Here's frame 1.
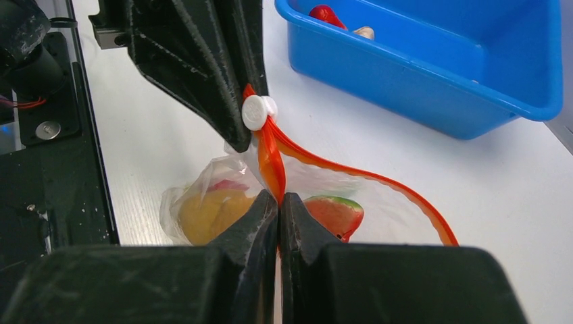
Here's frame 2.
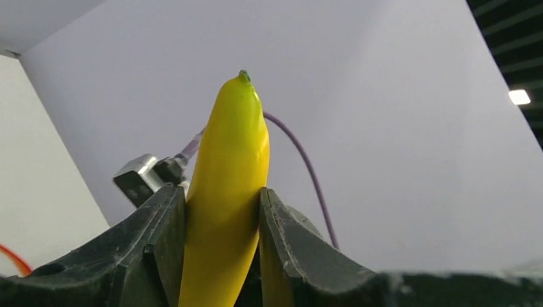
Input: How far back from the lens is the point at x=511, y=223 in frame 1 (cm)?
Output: 41.7 cm.
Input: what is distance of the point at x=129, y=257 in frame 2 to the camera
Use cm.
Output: 7.7 cm.
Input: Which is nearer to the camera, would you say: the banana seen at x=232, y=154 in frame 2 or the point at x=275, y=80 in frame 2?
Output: The banana seen at x=232, y=154 in frame 2.
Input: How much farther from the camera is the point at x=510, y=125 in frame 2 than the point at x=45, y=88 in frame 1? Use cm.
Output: 50.1 cm.
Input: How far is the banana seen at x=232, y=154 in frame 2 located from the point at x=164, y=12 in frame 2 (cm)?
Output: 82.1 cm.
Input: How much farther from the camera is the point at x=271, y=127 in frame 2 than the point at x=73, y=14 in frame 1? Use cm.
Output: 37.8 cm.
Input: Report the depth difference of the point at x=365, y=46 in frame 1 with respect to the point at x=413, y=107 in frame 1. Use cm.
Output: -7.6 cm.
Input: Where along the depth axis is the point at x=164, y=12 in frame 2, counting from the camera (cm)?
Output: 85.9 cm.
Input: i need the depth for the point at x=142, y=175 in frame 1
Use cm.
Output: 38.6 cm.
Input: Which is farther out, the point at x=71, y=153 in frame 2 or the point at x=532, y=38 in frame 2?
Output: The point at x=532, y=38 in frame 2.
